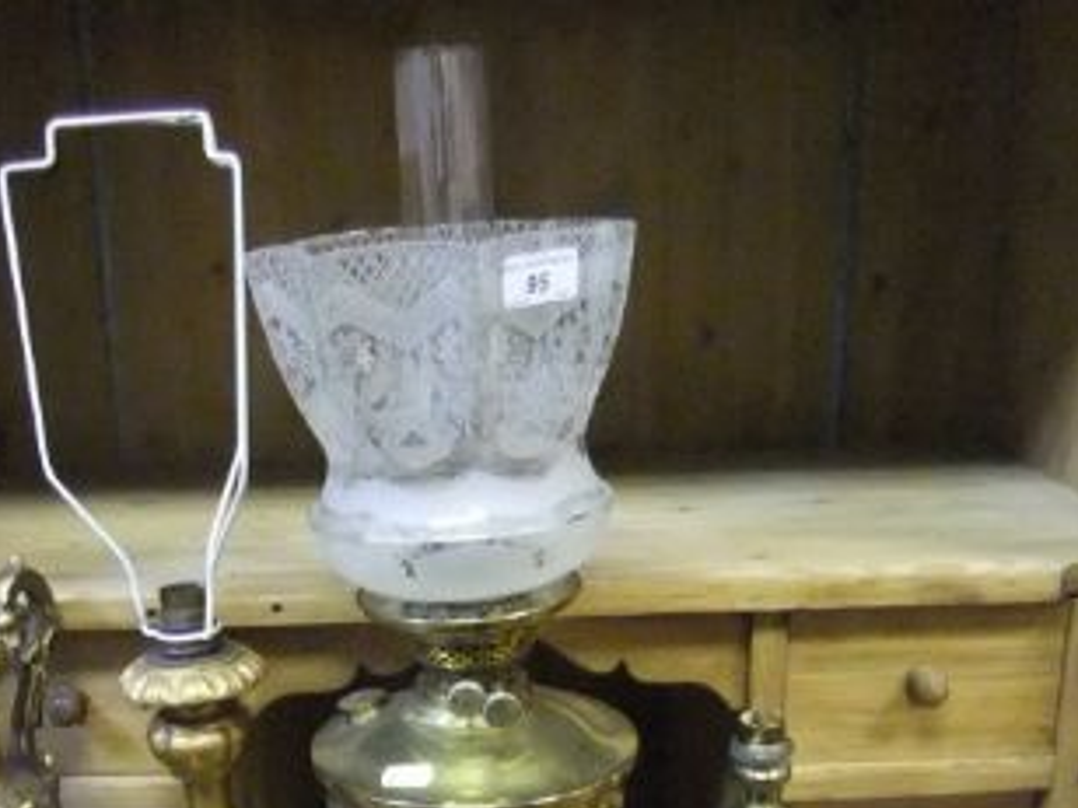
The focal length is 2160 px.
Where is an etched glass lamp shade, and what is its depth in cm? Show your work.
Position in the image: (449, 397)
Edge pixels: (439, 225), (470, 599)
Size in pixels = √((470 - 439)² + (599 - 225)²) = 375 px
Actual size ≈ 19.0 cm
Depth = focal length × actual size / size in pixels = 2160 × 19.0 / 375 = 109.4 cm
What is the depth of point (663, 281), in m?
1.517
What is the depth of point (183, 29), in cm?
145.7
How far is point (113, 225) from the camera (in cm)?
150.5
